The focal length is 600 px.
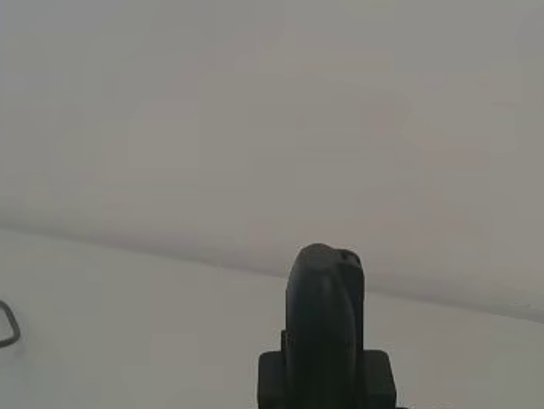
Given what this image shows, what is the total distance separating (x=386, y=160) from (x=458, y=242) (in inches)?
3.65

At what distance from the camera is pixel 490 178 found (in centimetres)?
47.0

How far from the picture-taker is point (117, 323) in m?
0.467

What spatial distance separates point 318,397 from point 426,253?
0.379m

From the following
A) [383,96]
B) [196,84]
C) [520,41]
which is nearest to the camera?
[520,41]

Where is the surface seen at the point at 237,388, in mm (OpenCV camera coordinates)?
(-23, 124, 396)

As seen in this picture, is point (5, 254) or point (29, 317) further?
point (5, 254)

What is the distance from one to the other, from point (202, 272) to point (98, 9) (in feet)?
0.799

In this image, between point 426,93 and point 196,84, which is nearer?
point 426,93

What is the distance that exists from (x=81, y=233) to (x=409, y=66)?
1.204ft

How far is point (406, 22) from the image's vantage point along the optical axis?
0.449m

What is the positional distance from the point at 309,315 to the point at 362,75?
35.4 cm

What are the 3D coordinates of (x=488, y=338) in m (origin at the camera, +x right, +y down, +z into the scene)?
(0.168, 0.103, 0.448)

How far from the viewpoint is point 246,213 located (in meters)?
0.555

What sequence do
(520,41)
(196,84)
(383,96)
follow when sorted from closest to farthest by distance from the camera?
(520,41) < (383,96) < (196,84)

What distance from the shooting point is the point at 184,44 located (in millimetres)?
515

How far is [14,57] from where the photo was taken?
0.573 meters

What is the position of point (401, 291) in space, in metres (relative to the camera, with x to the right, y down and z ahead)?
(0.117, 0.078, 0.530)

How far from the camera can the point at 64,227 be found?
24.63 inches

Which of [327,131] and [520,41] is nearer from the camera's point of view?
[520,41]

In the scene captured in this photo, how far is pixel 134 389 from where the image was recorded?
1.304ft

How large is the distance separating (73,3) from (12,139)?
0.158 metres

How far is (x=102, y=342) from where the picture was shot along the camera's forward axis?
446 mm
